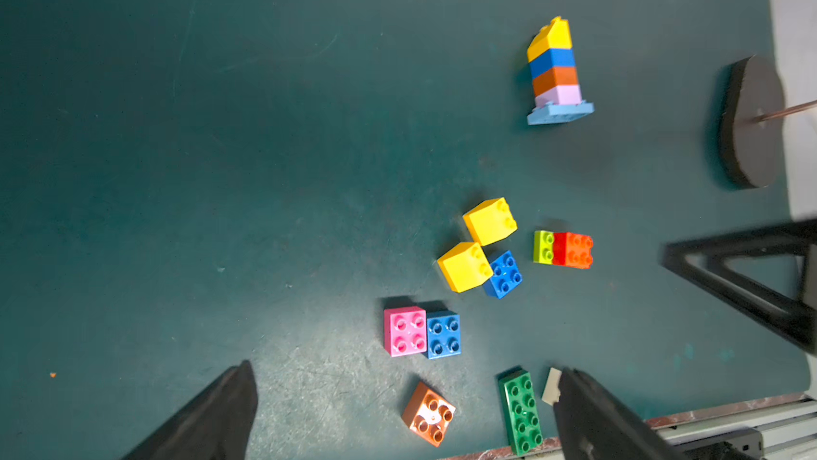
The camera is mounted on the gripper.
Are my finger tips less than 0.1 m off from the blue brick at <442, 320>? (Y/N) N
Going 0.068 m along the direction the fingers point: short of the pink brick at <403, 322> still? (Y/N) Y
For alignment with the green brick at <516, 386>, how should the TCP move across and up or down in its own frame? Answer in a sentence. Move 0.101 m to the right and 0.186 m down.
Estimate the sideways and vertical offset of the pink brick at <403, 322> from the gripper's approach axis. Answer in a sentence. The sideways and vertical offset from the gripper's axis to the pink brick at <403, 322> is 0.002 m to the left and 0.104 m down.
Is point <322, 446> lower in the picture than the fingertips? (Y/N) Y.
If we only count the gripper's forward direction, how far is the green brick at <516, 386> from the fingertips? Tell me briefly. 0.135 m forward.
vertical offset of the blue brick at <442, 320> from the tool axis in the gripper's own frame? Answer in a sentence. The up/down offset of the blue brick at <442, 320> from the tool axis, in gripper coordinates, is 0.114 m down.
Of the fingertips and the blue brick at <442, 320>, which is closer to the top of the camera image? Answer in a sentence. The blue brick at <442, 320> is nearer the top of the camera image than the fingertips.
